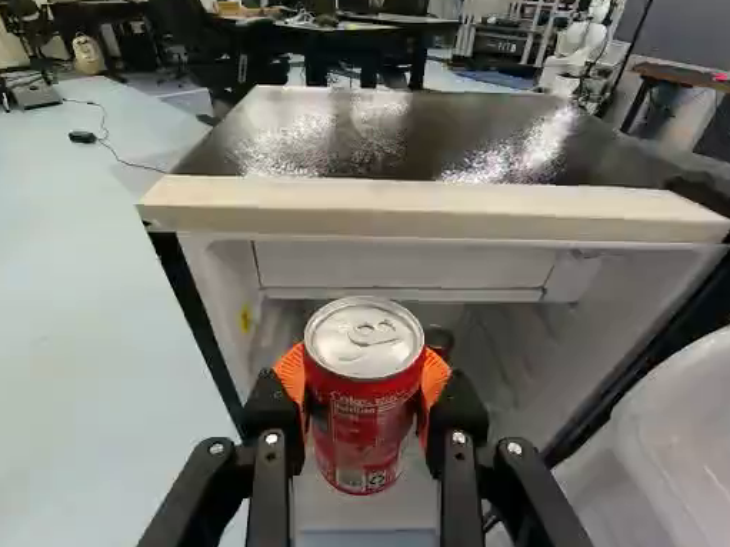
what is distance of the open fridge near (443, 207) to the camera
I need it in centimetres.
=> 24.2 centimetres.
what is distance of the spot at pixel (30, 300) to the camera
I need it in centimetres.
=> 125.0 centimetres.
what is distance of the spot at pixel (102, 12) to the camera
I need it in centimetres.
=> 382.3 centimetres.
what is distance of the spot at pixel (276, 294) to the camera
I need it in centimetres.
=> 40.4 centimetres.
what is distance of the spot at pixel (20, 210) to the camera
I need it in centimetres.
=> 178.2 centimetres.
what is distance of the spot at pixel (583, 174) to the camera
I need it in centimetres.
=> 30.8 centimetres.
